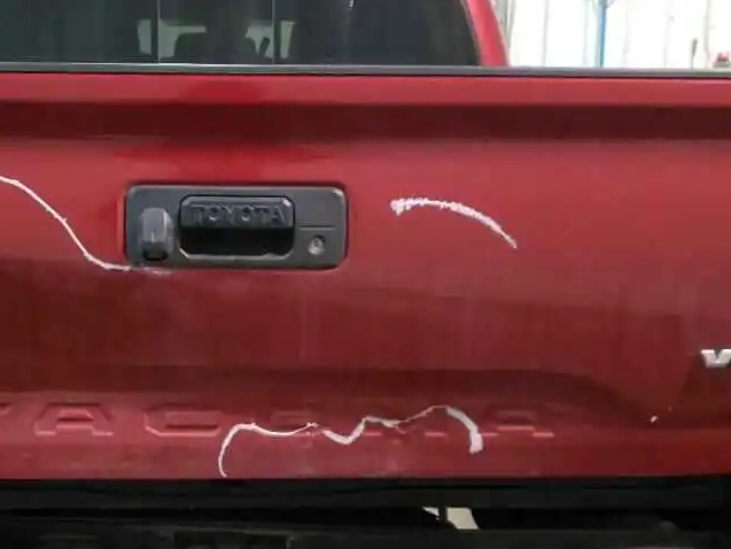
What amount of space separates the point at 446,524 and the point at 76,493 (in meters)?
0.72

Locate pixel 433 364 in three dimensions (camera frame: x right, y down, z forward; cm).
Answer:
(11, 15, 181)

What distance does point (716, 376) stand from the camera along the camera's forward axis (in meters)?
1.87

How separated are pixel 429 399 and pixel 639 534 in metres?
0.49

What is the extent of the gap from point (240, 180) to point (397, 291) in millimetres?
316

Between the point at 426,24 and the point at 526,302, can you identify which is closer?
the point at 526,302

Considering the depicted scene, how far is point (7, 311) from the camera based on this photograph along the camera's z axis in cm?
170

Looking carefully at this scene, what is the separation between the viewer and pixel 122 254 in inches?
67.1

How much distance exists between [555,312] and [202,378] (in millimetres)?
601

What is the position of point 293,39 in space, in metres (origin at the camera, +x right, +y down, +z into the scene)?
(-0.22, -0.69, 3.22)

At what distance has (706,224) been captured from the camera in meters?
1.84

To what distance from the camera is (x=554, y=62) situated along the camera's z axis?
933 cm

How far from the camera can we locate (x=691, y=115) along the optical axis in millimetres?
1819

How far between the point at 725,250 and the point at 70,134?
109cm

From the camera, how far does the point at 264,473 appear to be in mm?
1815

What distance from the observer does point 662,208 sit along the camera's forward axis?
6.01 feet

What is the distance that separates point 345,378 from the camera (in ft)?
5.93

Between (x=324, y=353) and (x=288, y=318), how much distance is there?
9 centimetres

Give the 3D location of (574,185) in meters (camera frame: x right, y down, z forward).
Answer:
(0.34, -0.14, 1.81)

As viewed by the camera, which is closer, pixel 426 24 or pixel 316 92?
pixel 316 92

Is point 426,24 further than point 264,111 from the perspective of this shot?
Yes
